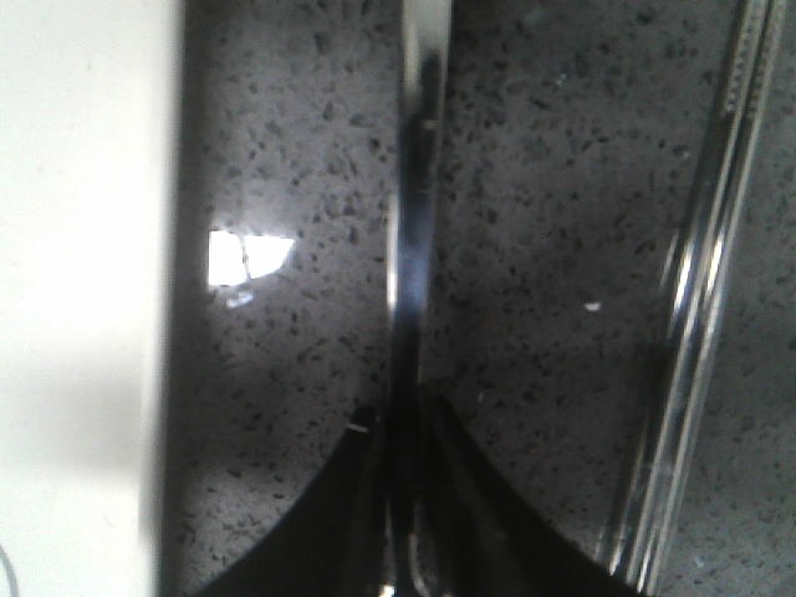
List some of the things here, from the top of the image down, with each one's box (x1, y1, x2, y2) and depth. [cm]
- shiny metal rod: [606, 0, 786, 595]; 13.5 cm
- shiny metal rod: [387, 0, 453, 597]; 10.6 cm

